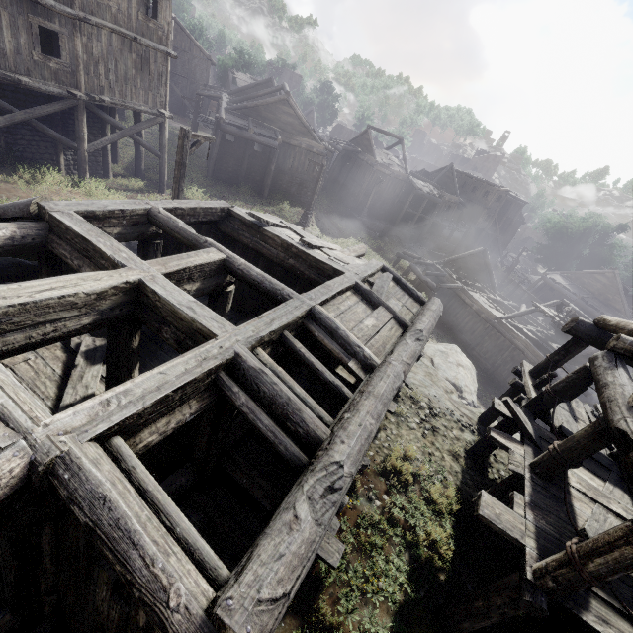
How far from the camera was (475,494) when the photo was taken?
28.3 feet

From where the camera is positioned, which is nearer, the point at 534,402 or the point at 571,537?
the point at 571,537

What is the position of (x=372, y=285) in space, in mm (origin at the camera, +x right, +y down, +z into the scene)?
(1546, -862, 8758)

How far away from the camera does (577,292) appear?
3522cm

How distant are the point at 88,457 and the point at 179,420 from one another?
1.19 m

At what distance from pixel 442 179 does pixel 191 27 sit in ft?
162

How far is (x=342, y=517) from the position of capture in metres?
6.84

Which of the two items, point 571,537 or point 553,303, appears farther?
point 553,303

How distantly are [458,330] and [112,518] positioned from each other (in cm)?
2816

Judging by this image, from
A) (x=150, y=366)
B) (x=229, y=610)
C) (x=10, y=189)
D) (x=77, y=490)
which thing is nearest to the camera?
(x=229, y=610)

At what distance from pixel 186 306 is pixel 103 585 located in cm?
330

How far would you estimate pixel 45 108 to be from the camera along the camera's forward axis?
1343 cm

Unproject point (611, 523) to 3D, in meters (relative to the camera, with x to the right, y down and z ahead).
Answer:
(5.49, 3.85, 5.88)

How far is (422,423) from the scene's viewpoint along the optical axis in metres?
10.2

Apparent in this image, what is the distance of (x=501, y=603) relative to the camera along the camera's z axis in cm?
492

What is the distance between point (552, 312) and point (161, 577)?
29180 mm

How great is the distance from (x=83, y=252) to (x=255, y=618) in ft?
19.6

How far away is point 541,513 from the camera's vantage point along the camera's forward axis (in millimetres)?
5574

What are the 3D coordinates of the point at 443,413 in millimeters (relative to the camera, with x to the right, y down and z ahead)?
(4436, 3400, 11047)

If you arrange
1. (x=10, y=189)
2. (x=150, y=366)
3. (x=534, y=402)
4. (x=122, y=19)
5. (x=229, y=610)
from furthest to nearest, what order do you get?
(x=122, y=19)
(x=10, y=189)
(x=534, y=402)
(x=150, y=366)
(x=229, y=610)

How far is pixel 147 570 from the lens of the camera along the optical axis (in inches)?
97.8

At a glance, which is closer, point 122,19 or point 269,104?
point 122,19

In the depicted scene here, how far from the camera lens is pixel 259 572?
2.62 meters
